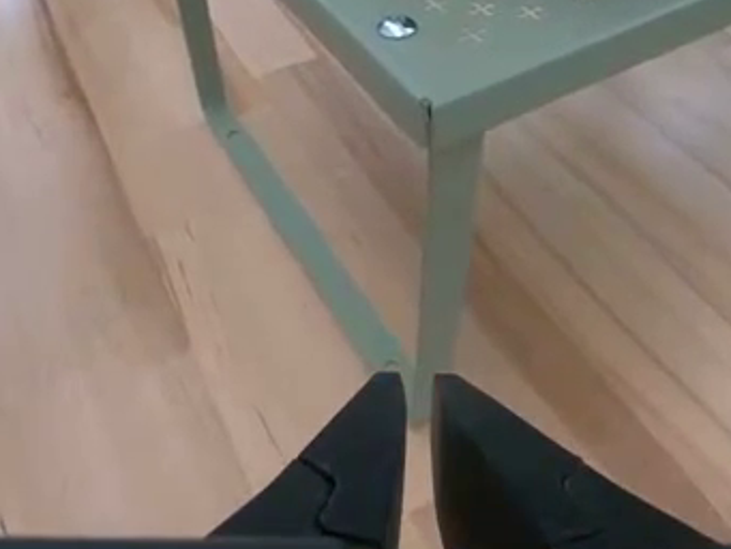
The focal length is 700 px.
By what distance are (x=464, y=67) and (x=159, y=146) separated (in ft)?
0.872

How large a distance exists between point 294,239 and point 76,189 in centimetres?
12.6

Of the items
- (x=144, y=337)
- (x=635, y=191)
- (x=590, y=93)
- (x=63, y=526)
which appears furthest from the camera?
(x=590, y=93)

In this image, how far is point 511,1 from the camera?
0.549ft

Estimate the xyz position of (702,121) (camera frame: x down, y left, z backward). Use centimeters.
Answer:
(-7.9, -17.4, -36.0)

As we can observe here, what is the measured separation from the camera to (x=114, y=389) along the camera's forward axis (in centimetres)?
28.6

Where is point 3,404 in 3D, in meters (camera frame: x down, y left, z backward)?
(0.054, 0.150, -0.285)

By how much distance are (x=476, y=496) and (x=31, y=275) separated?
30.1 centimetres

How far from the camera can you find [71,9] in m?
0.478

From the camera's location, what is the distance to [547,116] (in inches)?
14.57

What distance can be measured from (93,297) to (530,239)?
0.202 m

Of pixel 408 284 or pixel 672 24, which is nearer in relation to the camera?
pixel 672 24

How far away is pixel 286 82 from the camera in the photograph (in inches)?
16.03

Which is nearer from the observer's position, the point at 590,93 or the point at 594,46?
the point at 594,46

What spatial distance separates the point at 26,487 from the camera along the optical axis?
0.262 meters

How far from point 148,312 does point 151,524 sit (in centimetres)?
9.7

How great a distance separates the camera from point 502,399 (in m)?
0.269

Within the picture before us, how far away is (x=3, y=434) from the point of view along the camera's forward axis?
0.277m

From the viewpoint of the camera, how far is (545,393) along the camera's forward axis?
0.883 feet

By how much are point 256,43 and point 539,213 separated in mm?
217

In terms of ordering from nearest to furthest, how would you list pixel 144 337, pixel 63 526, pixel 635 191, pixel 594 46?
1. pixel 594 46
2. pixel 63 526
3. pixel 144 337
4. pixel 635 191

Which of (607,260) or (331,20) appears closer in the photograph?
(331,20)

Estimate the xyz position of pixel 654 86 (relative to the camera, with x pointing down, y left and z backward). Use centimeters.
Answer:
(-10.2, -15.8, -38.0)
